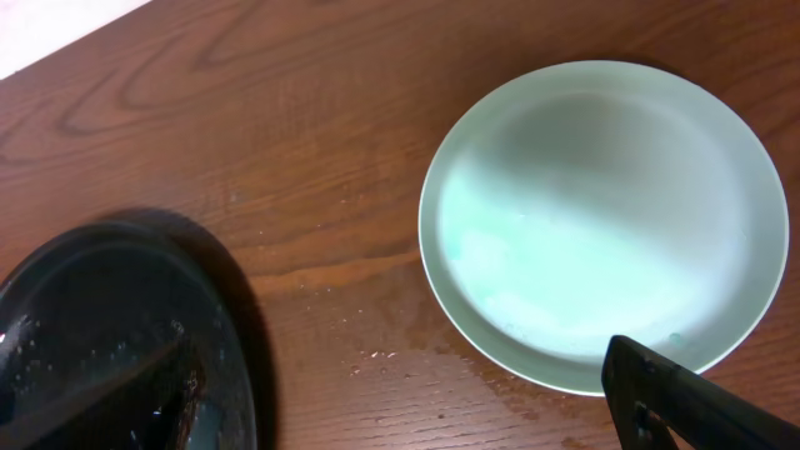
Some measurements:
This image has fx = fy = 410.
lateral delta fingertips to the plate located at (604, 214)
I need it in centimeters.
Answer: Right by 12.3 cm.
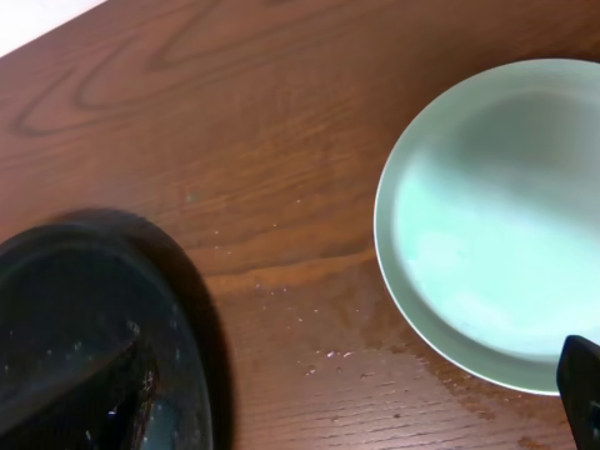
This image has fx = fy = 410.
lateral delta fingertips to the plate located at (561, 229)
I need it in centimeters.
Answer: Right by 12.4 cm.
